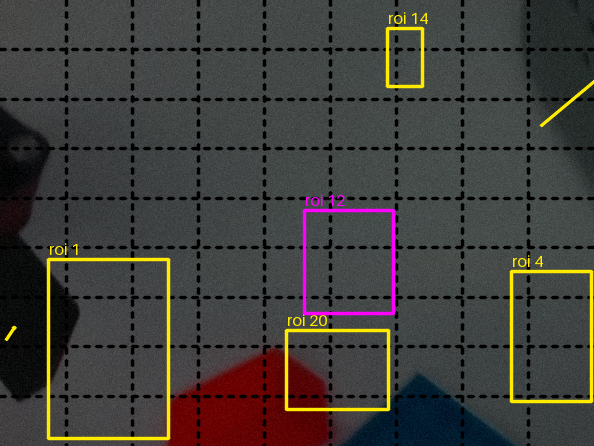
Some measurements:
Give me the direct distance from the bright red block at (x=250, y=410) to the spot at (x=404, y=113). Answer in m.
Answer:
~0.122 metres.
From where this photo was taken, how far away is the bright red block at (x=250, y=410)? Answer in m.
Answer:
~0.243 metres.
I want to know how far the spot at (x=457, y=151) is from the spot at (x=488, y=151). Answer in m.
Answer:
~0.009 metres.
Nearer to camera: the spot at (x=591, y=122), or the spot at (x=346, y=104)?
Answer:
The spot at (x=591, y=122).
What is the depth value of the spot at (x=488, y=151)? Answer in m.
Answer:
~0.318 metres.
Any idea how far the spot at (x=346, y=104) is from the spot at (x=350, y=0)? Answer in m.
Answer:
~0.051 metres.
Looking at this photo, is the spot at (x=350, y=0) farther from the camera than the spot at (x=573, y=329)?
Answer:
Yes.
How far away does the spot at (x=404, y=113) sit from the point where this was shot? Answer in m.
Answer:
~0.330 metres.
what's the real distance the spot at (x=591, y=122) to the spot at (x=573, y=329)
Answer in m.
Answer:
~0.055 metres.
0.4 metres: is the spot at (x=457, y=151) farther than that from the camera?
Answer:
No.
